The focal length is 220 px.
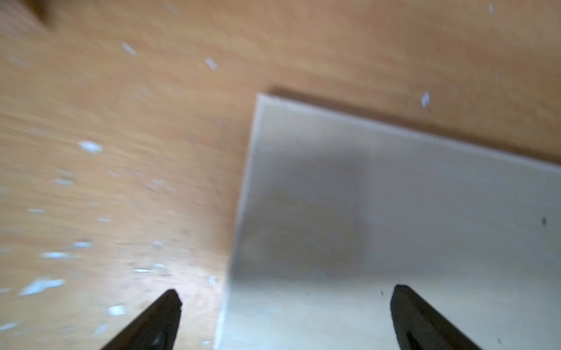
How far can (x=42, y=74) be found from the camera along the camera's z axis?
0.124 m

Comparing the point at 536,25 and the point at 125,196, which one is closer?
the point at 125,196

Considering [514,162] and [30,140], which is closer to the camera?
[30,140]

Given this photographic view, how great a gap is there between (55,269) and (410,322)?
185mm

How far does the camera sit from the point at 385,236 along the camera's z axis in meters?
0.140

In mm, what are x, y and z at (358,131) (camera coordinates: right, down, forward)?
(49, -25, 139)

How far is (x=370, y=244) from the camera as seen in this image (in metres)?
0.140

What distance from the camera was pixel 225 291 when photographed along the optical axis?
135 millimetres

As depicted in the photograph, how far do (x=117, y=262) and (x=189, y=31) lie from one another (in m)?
0.135

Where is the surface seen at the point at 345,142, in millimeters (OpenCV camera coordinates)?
(41, -19, 138)

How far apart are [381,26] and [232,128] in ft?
0.371

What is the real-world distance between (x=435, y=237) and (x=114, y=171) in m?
0.202

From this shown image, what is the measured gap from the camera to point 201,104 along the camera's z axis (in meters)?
0.133

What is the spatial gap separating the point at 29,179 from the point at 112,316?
3.44 inches

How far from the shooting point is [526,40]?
0.500 feet

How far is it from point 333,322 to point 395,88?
0.475 feet

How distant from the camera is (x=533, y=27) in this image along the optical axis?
0.153m

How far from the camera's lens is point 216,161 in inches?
5.29

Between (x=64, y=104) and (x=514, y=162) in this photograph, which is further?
(x=514, y=162)

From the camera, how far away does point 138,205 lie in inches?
5.15

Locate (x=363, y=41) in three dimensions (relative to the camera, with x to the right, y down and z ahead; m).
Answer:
(0.053, -0.080, 0.141)
